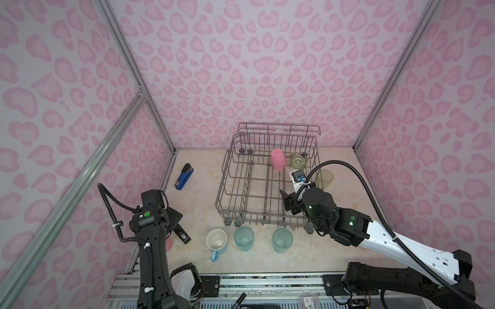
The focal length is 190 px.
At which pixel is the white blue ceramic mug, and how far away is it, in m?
(216, 240), 0.850 m
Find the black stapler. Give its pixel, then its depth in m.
(183, 236), 0.843 m
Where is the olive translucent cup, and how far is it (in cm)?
(327, 175), 98.4 cm
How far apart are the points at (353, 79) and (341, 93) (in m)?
0.078
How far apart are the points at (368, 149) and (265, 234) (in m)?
0.802
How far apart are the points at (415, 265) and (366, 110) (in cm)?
85.8
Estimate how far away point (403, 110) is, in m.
0.883
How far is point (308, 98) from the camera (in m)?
1.017
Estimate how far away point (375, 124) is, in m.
1.065
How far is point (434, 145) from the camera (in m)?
0.750
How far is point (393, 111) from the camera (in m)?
0.952
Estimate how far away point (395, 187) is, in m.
0.947
